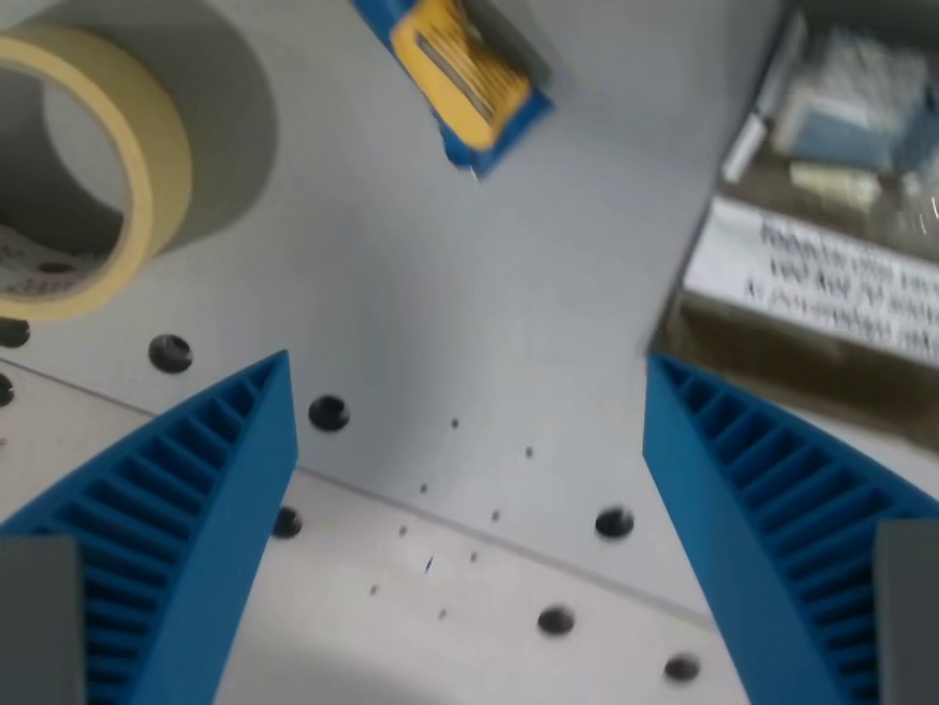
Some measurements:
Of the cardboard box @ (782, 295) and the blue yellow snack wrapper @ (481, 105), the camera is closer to the blue yellow snack wrapper.
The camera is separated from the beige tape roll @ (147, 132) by 30 cm.
